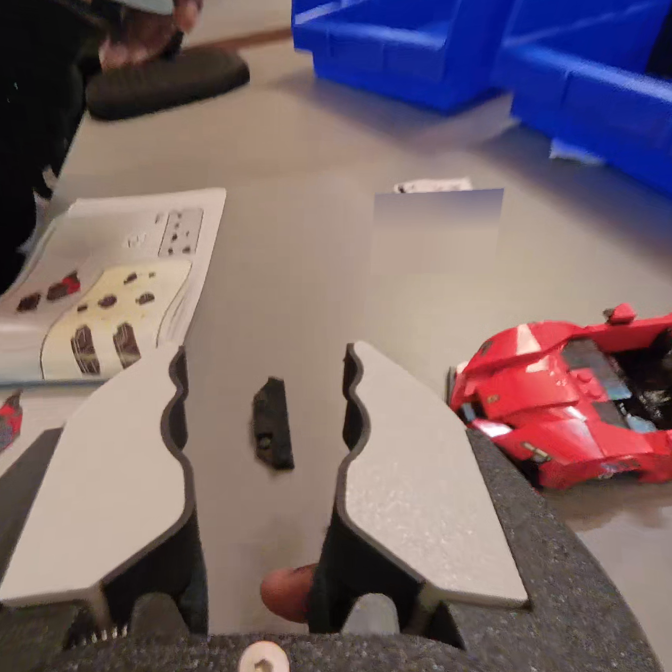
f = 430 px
the open instruction booklet at x=115, y=295 range from camera: 9.5 in
depth at the grey worktop at x=313, y=206: 12.8 in
the red lego car at x=623, y=399 observed depth: 7.1 in
